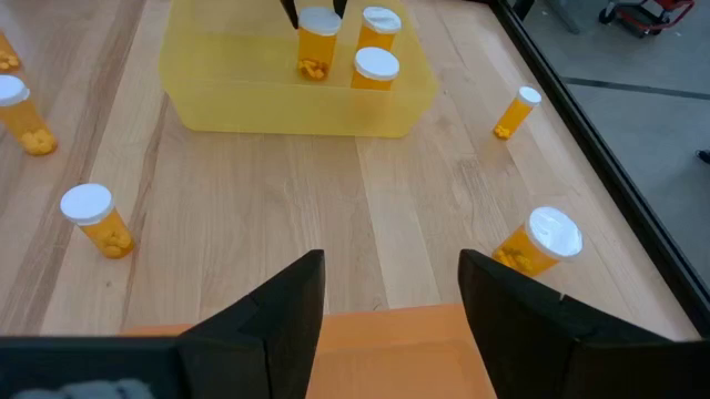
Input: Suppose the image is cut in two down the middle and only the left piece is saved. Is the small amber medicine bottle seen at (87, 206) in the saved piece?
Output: yes
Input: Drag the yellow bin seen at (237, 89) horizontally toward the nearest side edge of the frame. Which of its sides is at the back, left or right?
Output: right
